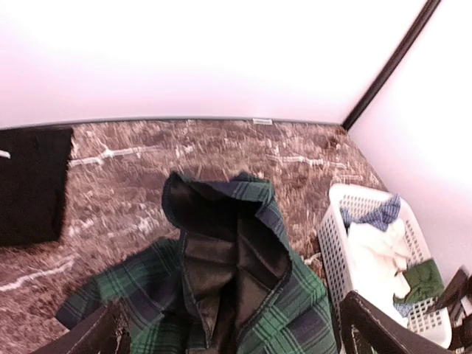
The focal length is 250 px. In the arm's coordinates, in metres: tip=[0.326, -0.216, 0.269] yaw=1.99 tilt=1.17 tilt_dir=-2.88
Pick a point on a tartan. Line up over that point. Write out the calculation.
Tartan: at (292, 322)
Going straight down, the gripper lands at: (166, 343)
Offset right in the picture ≈ 0.136 m
Offset up in the picture ≈ 0.024 m
Picture right, in the arm's axes = (cos(yaw), sin(yaw)) = (cos(1.99), sin(1.99)) = (-0.407, 0.913)
Picture up, in the arm's axes = (-sin(yaw), cos(yaw)) = (-0.913, -0.407)
Move = offset right · picture right + offset up · picture up = 0.136 · (-0.407, 0.913) + 0.024 · (-0.913, -0.407) = (-0.077, 0.114) m
New position = tip + move = (0.326, -0.216) + (-0.077, 0.114) = (0.249, -0.102) m
Distance to move = √((-0.077)² + 0.114²) = 0.138 m
Already lined up (within 0.02 m)? 0.138 ≥ 0.02, so no
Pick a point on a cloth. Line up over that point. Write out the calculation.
Cloth: at (35, 154)
Going straight down, the gripper lands at: (166, 343)
Offset right in the picture ≈ -0.279 m
Offset up in the picture ≈ 0.245 m
Picture right, in the arm's axes = (cos(yaw), sin(yaw)) = (cos(1.99), sin(1.99)) = (-0.407, 0.913)
Picture up, in the arm's axes = (-sin(yaw), cos(yaw)) = (-0.913, -0.407)
Move = offset right · picture right + offset up · picture up = -0.279 · (-0.407, 0.913) + 0.245 · (-0.913, -0.407) = (-0.110, -0.354) m
New position = tip + move = (0.326, -0.216) + (-0.110, -0.354) = (0.216, -0.570) m
Distance to move = √((-0.110)² + (-0.354)²) = 0.371 m
Already lined up (within 0.02 m)? 0.371 ≥ 0.02, so no
